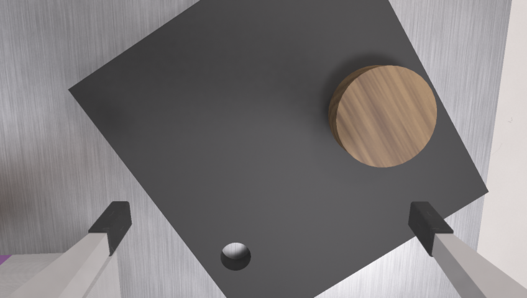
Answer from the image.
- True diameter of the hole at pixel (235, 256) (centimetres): 1.7
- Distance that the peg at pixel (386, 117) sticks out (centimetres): 1.7
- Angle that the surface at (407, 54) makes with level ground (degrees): 0
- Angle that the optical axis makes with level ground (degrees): 77
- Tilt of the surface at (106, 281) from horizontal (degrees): 90
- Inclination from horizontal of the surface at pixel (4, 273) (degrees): 90
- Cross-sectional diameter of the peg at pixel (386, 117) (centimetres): 5.0
